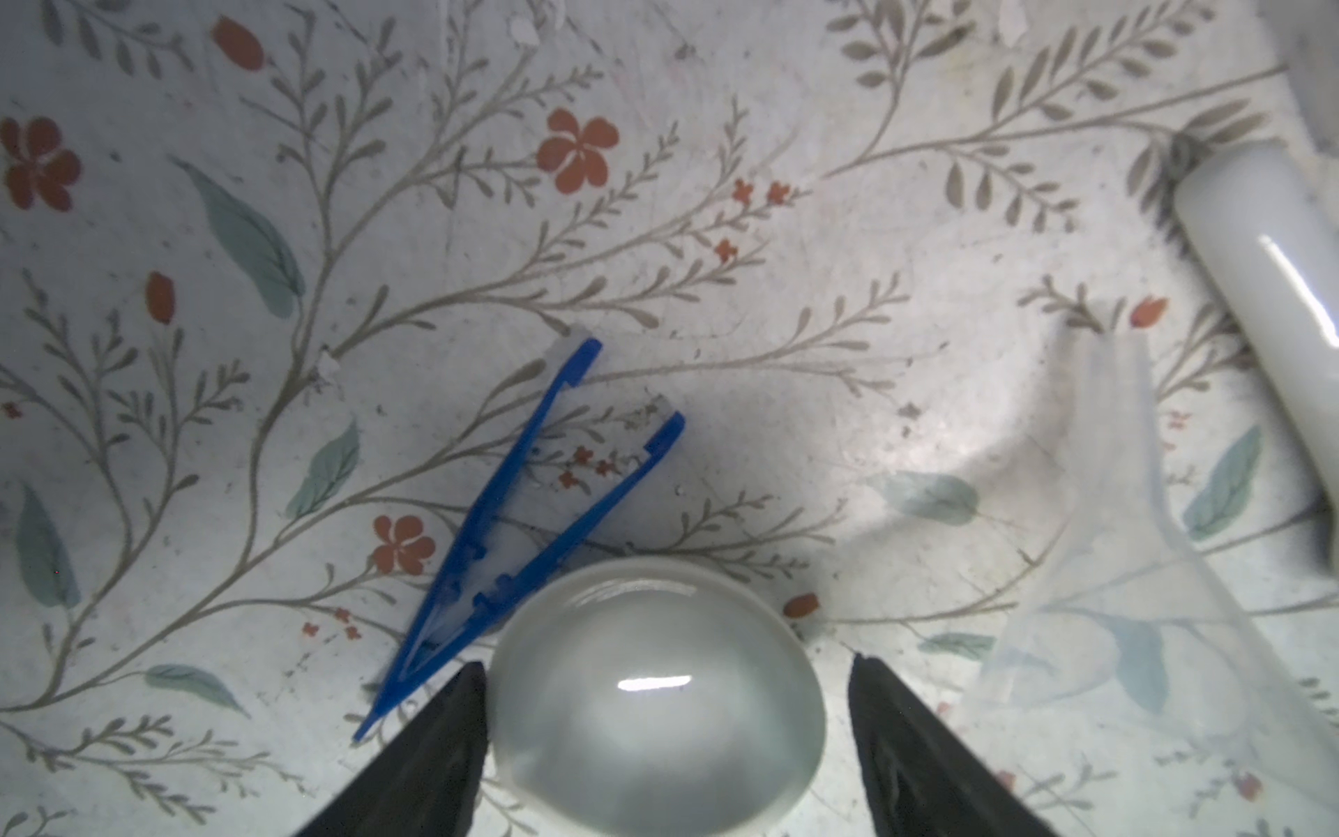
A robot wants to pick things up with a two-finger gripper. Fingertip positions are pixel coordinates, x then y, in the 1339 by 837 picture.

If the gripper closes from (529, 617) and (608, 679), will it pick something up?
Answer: No

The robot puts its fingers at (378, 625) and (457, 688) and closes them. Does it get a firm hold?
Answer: Yes

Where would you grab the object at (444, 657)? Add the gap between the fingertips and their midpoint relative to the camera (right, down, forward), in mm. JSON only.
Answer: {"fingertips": [[376, 597], [473, 695]], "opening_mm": 32, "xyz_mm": [-58, 51, 111]}

